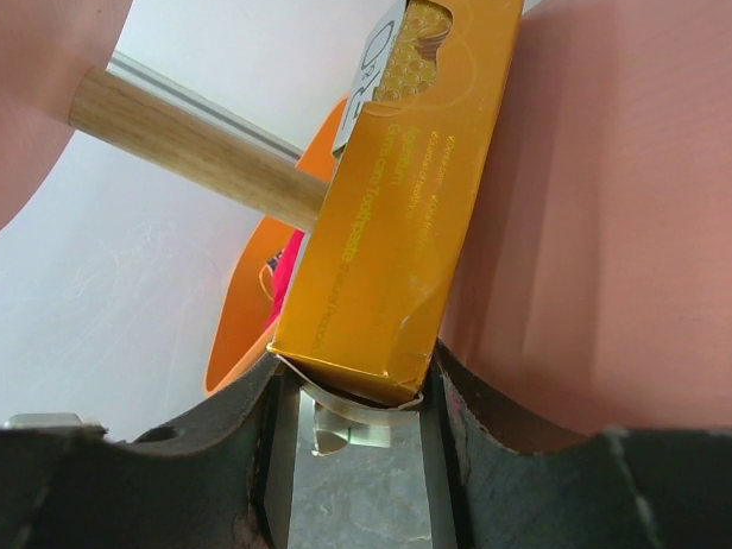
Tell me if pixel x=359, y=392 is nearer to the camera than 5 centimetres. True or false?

false

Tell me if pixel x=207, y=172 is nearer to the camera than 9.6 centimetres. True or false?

false

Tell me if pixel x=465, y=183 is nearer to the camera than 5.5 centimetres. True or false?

false

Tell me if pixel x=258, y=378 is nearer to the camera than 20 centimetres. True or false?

true

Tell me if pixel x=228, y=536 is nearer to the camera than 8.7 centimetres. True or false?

true

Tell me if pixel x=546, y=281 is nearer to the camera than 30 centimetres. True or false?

true

